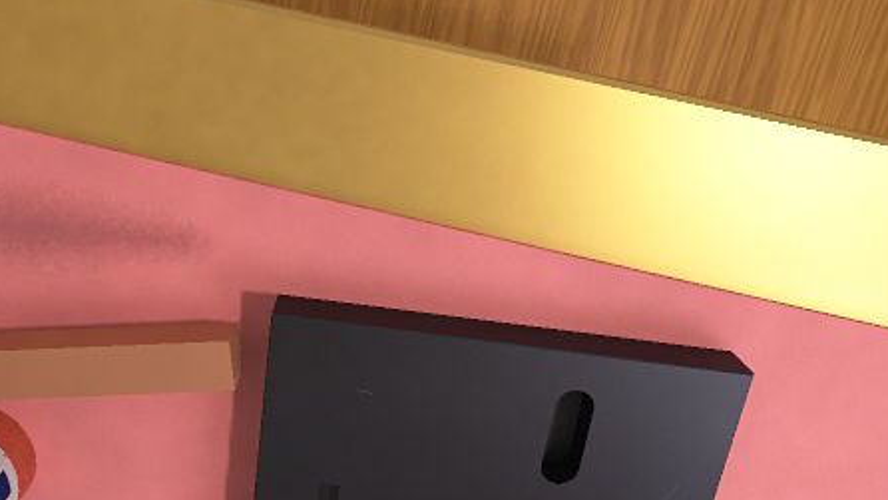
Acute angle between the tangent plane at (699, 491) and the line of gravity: 90°
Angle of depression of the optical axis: 72°
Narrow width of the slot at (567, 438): 12 mm
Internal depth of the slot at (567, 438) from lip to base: 13 mm
